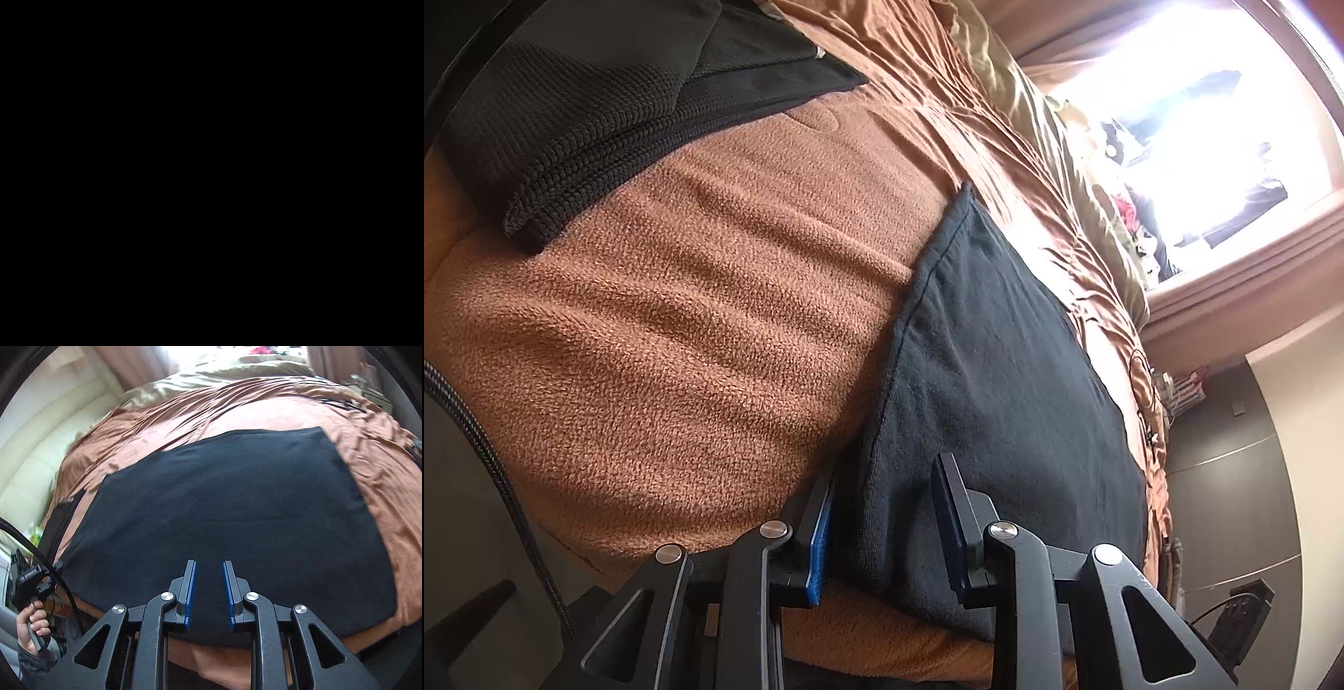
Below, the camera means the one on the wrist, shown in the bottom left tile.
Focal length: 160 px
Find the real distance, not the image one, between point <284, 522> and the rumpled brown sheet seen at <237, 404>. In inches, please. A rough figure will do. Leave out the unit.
22
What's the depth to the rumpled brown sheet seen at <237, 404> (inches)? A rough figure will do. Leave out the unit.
21
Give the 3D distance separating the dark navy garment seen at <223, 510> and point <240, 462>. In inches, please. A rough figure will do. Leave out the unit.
5
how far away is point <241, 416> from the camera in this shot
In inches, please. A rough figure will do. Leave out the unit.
18
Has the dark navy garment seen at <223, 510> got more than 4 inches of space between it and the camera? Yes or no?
Yes.
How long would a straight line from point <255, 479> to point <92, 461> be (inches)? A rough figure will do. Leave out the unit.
31
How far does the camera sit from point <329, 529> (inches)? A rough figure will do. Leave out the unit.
7
